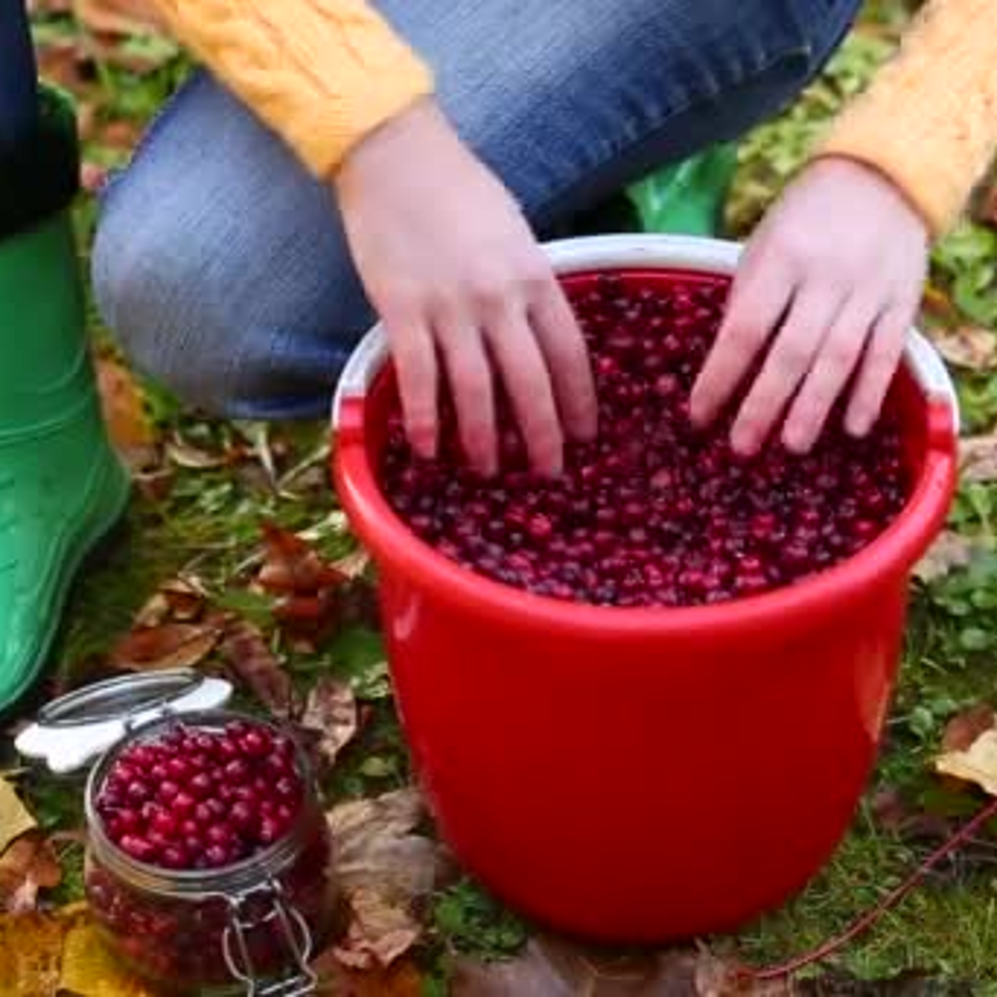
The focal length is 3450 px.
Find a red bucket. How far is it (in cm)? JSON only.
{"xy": [645, 692], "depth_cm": 143.2}
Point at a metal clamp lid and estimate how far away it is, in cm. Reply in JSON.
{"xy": [115, 715], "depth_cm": 162.7}
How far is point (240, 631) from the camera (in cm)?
178.2
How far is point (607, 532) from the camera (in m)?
1.480
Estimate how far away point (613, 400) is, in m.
1.533
